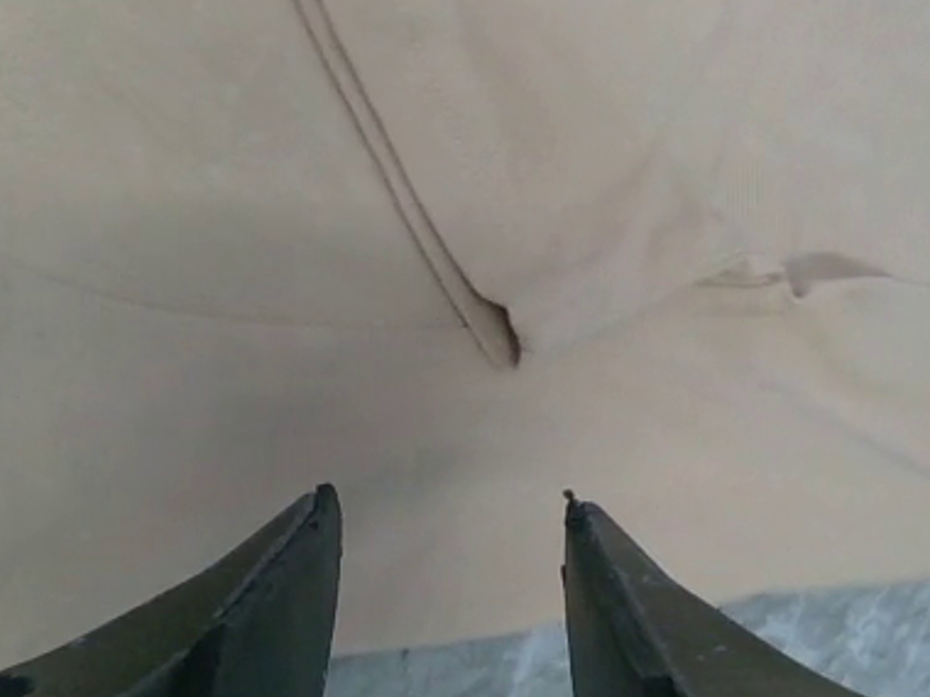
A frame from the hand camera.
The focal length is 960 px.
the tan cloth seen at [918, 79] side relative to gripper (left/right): right
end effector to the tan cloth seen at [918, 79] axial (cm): 20.2
